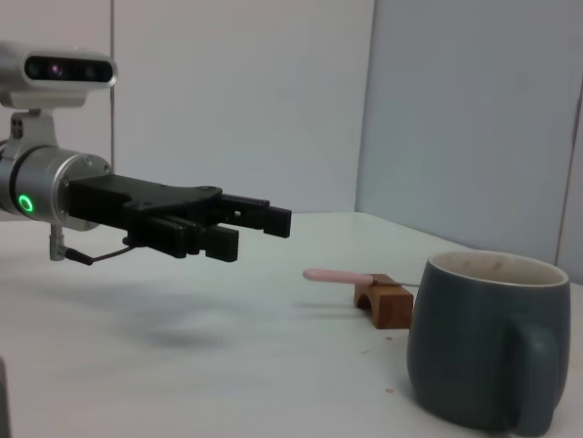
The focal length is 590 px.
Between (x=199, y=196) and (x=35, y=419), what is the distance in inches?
6.95

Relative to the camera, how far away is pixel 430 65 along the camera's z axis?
0.847 metres

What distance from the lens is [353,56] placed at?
0.951m

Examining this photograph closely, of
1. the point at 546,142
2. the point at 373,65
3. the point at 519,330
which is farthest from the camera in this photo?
the point at 373,65

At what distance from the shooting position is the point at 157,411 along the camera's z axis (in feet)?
1.098

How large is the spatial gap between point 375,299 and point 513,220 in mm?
340

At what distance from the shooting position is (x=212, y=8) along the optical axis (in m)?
0.844

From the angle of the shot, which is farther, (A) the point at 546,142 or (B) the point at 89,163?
(A) the point at 546,142

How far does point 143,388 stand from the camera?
0.359 meters

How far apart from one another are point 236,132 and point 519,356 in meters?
0.663

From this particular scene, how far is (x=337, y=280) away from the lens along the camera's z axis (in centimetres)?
48.5

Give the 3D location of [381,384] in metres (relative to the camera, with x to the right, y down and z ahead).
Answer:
(0.058, 0.108, 0.385)

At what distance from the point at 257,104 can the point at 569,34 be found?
436 millimetres

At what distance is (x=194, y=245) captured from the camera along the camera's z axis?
14.83 inches

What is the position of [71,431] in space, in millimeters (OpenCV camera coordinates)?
(-114, 110, 309)

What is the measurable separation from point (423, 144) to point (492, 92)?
14.1 cm

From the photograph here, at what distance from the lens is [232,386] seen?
369mm

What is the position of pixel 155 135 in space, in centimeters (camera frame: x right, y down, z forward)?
(-19.5, -12.0, 85.5)

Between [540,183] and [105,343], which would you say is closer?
[105,343]

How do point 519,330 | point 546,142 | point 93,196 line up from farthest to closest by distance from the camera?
1. point 546,142
2. point 93,196
3. point 519,330

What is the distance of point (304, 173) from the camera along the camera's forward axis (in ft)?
3.170

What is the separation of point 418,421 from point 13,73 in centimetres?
33.8

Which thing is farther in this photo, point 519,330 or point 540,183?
point 540,183
